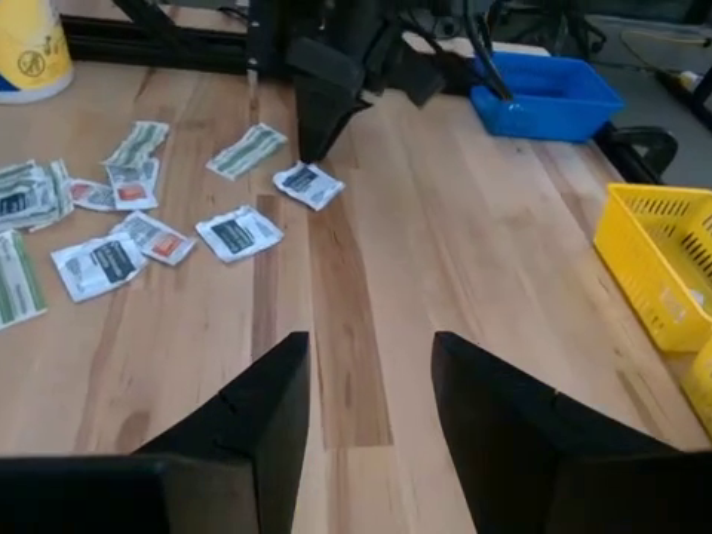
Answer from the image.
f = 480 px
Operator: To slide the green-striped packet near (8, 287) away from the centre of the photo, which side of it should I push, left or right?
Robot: Right.
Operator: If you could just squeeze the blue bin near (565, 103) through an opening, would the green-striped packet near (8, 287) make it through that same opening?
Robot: Yes.
